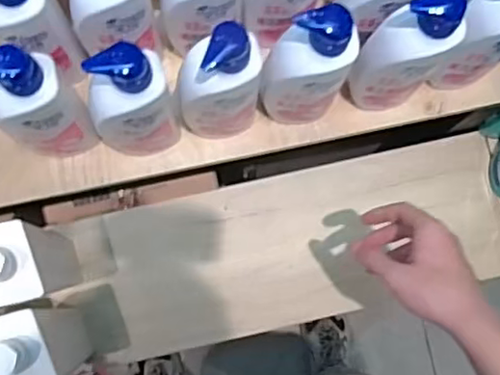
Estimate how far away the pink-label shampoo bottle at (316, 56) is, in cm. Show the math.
Opposite edges: (337, 3), (277, 123)
Actual size ≈ 13.0 cm
Size in pixels = √((337 − 277)² + (123 − 3)²) = 134 px
Focal length ≈ 630 px
Distance = focal length × actual size / size in pixels = 630 × 13.0 / 134 = 61.1 cm
